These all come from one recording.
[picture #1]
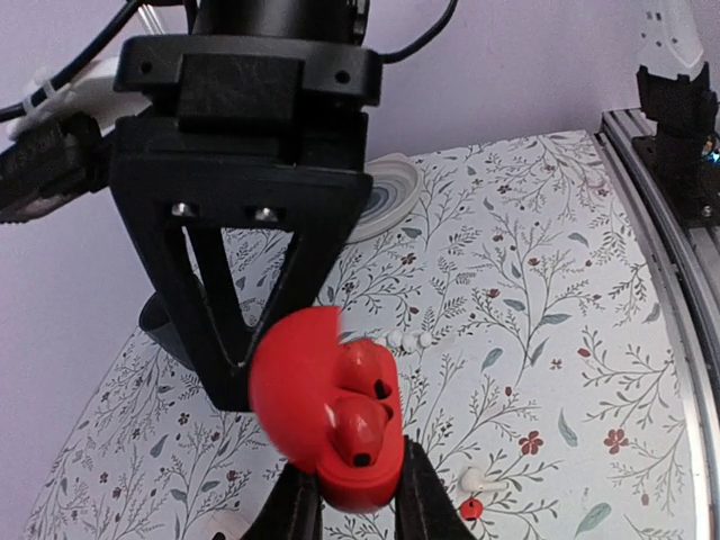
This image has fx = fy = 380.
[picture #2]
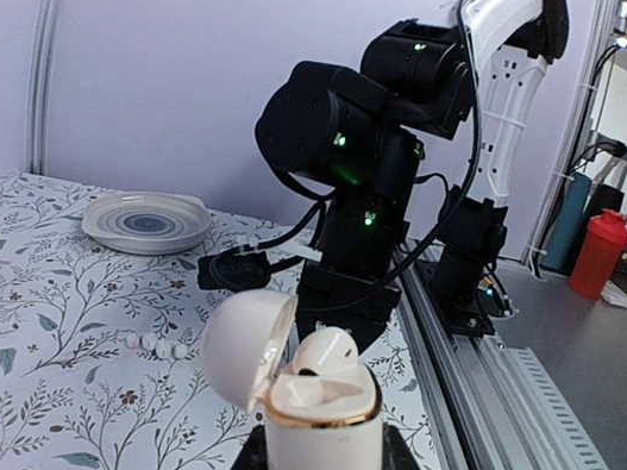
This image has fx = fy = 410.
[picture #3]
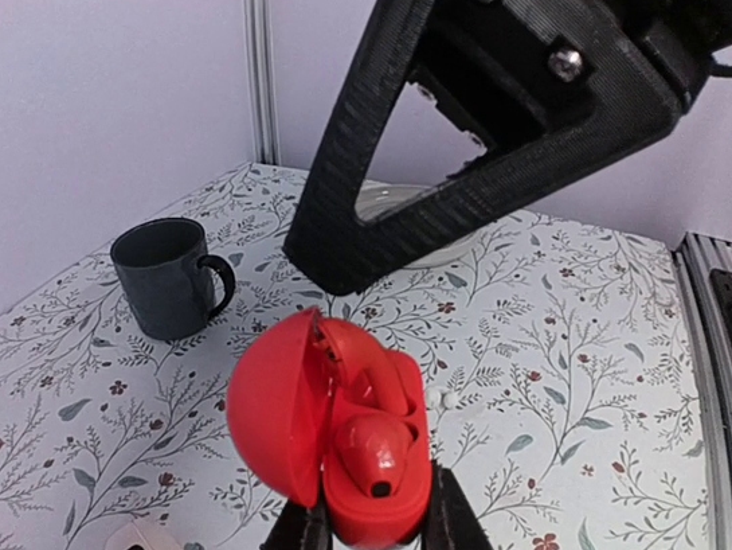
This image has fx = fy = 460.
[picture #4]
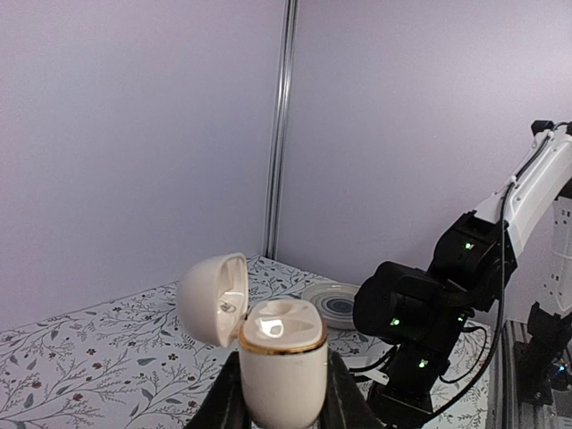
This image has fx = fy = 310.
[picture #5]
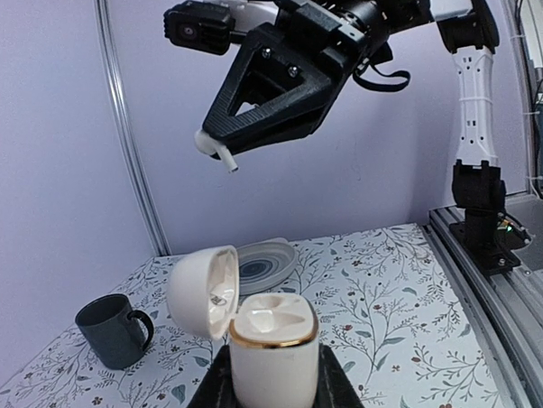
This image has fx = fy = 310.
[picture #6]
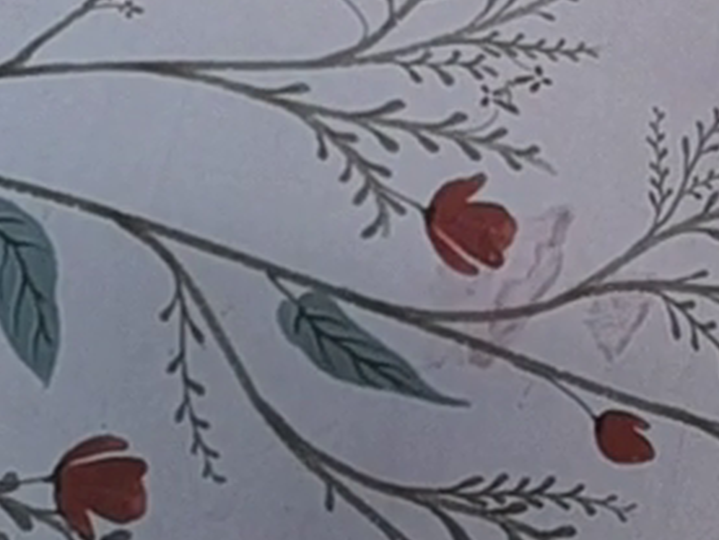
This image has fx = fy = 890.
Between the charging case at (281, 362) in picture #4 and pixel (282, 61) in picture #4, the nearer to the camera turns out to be the charging case at (281, 362) in picture #4.
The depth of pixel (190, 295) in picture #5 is 67 millimetres.
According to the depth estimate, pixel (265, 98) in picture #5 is 199 millimetres from the camera.
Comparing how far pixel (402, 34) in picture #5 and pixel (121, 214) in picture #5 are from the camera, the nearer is pixel (402, 34) in picture #5.
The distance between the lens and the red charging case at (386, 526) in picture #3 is 73 millimetres.
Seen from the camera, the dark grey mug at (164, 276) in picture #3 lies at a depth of 356 millimetres.
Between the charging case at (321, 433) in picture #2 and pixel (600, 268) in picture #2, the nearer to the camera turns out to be the charging case at (321, 433) in picture #2.
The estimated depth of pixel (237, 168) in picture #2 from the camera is 703 millimetres.
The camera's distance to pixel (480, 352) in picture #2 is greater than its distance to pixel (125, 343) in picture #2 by 100 millimetres.
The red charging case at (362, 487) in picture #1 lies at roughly 70 millimetres from the camera.
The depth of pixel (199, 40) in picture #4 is 619 millimetres.
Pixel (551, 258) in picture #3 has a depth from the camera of 517 millimetres.
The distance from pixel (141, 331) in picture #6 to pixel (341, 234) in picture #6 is 26 millimetres.
